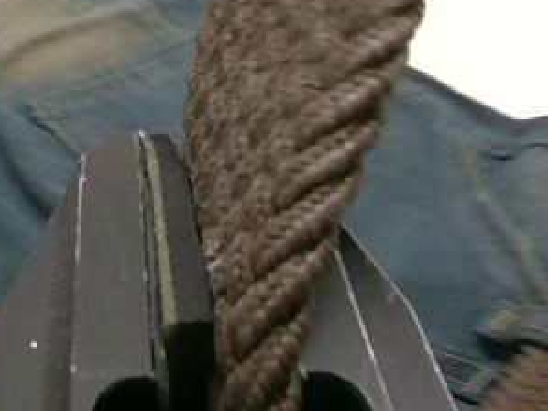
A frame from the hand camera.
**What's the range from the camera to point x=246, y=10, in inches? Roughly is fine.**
3 in.

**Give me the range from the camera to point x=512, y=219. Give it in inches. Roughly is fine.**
12 in.

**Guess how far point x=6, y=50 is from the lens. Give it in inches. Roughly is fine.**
13 in.

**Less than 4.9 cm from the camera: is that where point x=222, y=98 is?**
No.

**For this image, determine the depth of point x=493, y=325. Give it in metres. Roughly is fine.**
0.24 m.

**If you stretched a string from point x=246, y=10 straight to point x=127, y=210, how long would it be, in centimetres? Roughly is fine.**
2 cm.

